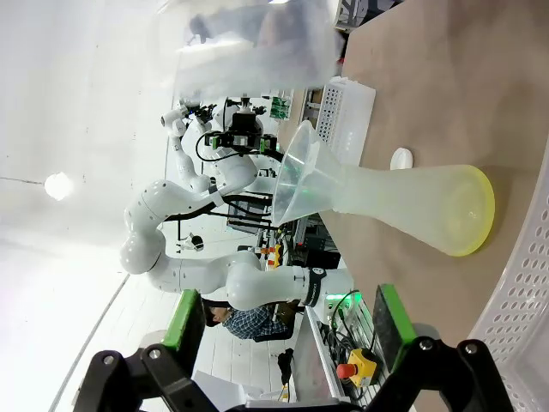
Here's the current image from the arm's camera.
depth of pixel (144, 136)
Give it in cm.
399.0 cm
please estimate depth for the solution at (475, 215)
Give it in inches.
10.7 in
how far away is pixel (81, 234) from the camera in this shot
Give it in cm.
389.9 cm
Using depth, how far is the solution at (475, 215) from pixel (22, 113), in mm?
5140 mm
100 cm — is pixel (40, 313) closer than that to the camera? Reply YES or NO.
NO
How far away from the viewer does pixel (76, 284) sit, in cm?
300.1 cm
